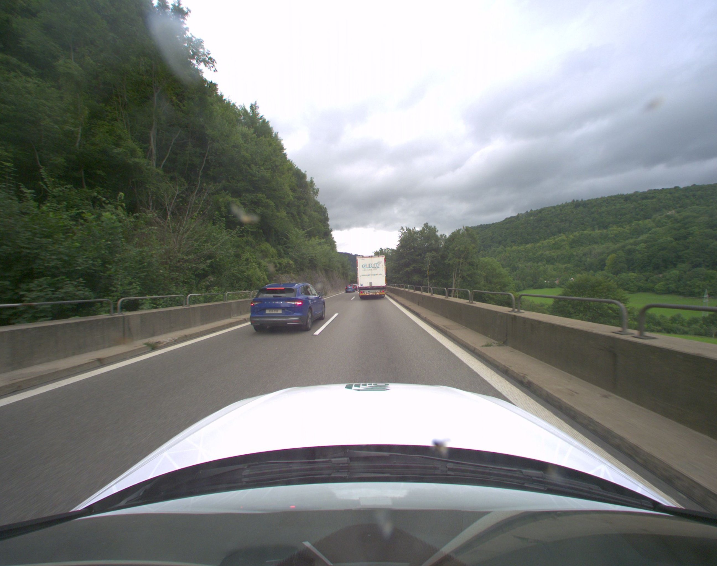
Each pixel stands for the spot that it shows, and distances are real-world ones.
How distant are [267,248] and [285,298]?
1913 cm

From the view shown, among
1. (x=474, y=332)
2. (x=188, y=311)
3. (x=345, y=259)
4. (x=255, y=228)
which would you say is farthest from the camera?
(x=345, y=259)

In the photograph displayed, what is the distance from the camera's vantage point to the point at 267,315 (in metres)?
7.20

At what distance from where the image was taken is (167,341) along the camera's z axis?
22.9 ft

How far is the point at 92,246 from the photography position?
9.61 metres

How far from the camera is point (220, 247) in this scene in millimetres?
18667

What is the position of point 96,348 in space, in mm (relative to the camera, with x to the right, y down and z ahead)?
(-5857, 1453, 5893)

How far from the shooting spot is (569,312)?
66403 millimetres

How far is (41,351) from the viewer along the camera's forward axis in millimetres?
4862

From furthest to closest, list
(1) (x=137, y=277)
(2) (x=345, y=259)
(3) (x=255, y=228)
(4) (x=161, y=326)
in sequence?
(2) (x=345, y=259)
(3) (x=255, y=228)
(1) (x=137, y=277)
(4) (x=161, y=326)

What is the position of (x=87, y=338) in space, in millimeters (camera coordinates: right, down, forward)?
(-5861, 1196, 5700)

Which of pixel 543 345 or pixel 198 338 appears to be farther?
pixel 198 338

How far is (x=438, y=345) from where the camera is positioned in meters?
6.38

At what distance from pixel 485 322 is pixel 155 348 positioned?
8.11 m

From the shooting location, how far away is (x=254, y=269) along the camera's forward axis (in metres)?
22.5

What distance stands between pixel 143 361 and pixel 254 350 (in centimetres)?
216

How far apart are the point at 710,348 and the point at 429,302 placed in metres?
10.5

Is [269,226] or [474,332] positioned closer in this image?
[474,332]

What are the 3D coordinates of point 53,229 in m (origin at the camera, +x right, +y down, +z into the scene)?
(-10.19, -1.68, 8.82)

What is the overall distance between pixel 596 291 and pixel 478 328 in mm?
73131

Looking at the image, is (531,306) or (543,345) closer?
(543,345)

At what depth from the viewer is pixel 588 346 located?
360cm

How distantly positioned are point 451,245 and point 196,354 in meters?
75.9
